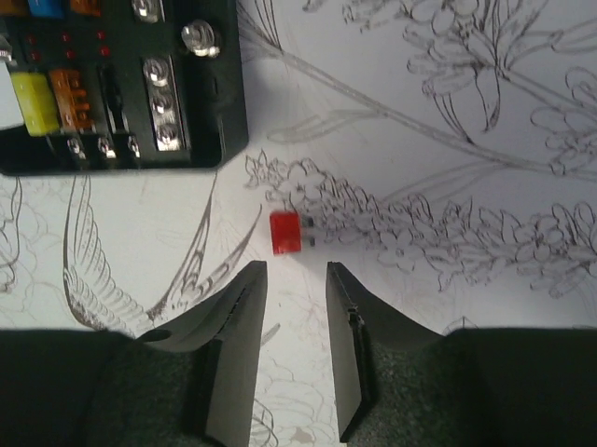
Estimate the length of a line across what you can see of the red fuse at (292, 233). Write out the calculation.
Physical span ~ 1.8 cm
Edge pixels: (290, 212), (294, 251)
Span in the image = sqrt((294 - 290)**2 + (251 - 212)**2) = 39 px
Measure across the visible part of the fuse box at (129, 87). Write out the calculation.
Physical span ~ 7.4 cm
Edge pixels: (14, 87), (242, 87)
Span in the image = 242 - 14 = 228 px
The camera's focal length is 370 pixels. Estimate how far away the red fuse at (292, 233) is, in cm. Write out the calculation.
Distance = focal length * physical span / span in the image = 370 * 1.8 / 39 = 17.1 cm
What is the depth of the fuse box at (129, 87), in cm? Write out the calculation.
Distance = focal length * physical span / span in the image = 370 * 7.4 / 228 = 12.0 cm
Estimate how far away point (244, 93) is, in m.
0.14
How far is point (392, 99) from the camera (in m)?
0.14
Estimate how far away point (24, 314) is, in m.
0.20
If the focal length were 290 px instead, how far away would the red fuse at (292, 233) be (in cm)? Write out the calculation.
Distance = focal length * physical span / span in the image = 290 * 1.8 / 39 = 13.4 cm
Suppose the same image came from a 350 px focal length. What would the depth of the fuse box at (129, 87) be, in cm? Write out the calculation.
Distance = focal length * physical span / span in the image = 350 * 7.4 / 228 = 11.4 cm
